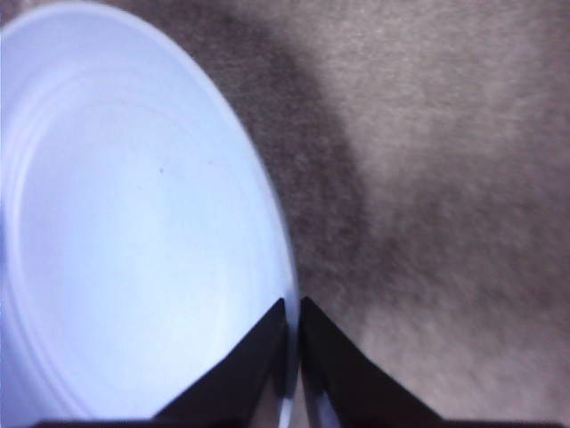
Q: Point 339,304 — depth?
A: About 0.134 m.
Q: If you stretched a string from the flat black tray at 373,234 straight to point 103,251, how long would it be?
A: Not in frame.
